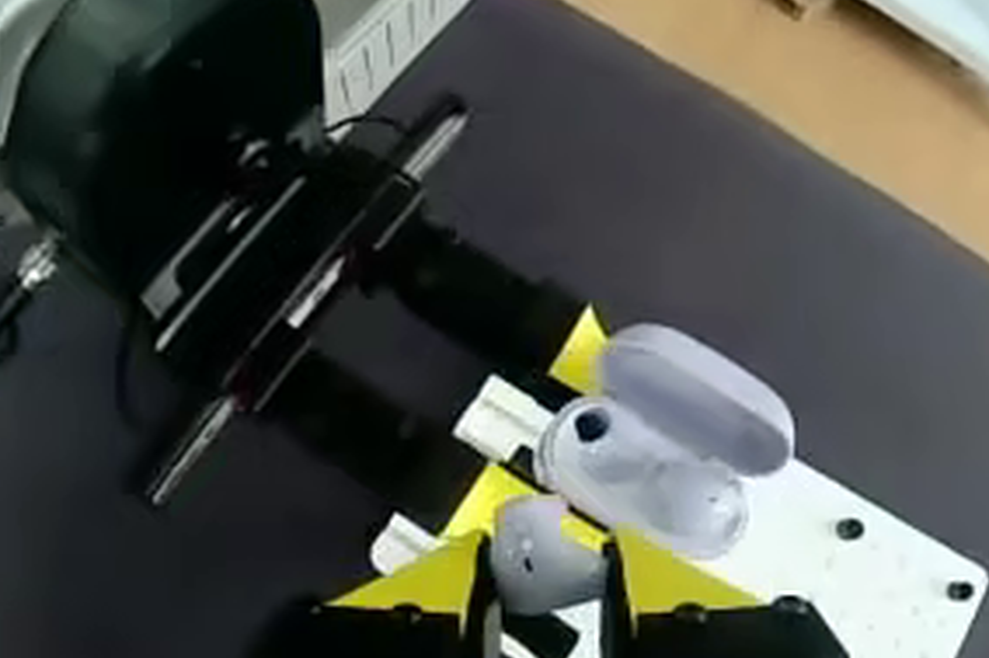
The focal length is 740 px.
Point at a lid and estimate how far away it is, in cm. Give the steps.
Location: (659, 370)
Endpoints: (607, 343), (792, 455)
Span in the image = √((792 - 607)² + (455 - 343)²) = 216 px
Real span ≈ 4.8 cm
Distance = focal length · real span / span in the image = 740 · 4.8 / 216 = 16.4 cm
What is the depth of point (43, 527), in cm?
31.0
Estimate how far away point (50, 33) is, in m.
0.107
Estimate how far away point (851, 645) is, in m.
0.325
